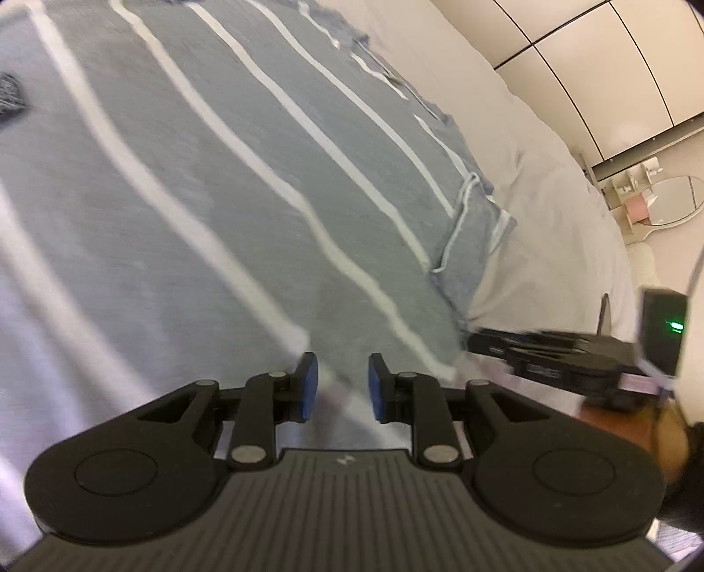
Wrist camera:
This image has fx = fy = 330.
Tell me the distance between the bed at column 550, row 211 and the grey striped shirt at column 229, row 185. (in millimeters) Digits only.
439
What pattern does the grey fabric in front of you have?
White stripes
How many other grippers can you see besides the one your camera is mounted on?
There is one other gripper, on the right.
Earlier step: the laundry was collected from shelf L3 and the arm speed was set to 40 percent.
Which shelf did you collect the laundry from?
The laundry was collected from shelf L3.
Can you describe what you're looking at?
A grey cloth item with white stripes is spread out on a pale bed, with your gripper in front and another gripper at its edge on the right.
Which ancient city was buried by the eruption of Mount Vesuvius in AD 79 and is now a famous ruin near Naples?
Pompeii
